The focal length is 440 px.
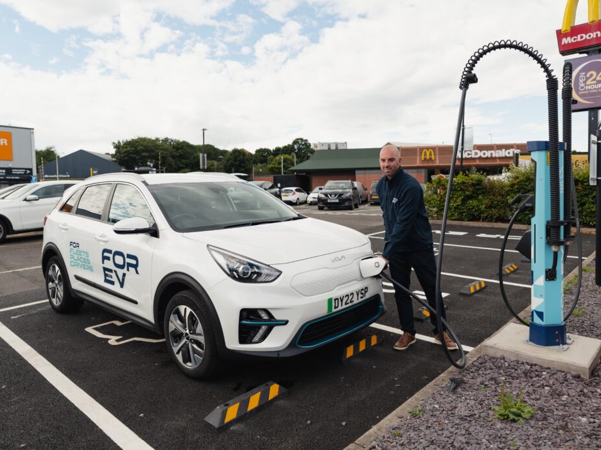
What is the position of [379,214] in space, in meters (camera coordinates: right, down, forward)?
(3.73, -0.48, 20.69)

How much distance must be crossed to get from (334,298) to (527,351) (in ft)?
5.25

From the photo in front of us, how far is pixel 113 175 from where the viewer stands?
4989 mm

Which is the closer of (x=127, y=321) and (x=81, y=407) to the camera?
(x=81, y=407)

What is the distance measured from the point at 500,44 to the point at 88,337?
4792mm

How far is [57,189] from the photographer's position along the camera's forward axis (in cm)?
1284

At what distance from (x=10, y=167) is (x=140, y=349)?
2515cm

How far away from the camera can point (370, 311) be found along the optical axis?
3.83 m

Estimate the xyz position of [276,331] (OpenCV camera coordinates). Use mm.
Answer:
(-178, 781, 3215)

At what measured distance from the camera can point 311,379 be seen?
3618 mm

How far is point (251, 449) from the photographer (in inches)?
107

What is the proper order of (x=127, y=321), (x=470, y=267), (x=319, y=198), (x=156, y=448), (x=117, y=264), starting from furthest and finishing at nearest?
(x=319, y=198), (x=470, y=267), (x=127, y=321), (x=117, y=264), (x=156, y=448)

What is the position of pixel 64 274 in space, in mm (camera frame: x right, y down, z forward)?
(-2775, 588, 5237)

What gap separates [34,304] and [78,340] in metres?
2.00

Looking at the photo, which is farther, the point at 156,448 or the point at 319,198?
the point at 319,198

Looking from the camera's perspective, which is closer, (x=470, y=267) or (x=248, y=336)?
(x=248, y=336)

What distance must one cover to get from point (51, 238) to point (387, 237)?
4069 millimetres

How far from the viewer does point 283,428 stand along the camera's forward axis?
2.93 meters

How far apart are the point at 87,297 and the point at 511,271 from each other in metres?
6.45

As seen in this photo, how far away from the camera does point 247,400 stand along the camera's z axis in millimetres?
3218

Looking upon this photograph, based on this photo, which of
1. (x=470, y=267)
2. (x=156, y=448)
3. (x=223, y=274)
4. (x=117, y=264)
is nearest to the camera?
(x=156, y=448)

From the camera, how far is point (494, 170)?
43.8m

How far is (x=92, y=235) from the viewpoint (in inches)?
183
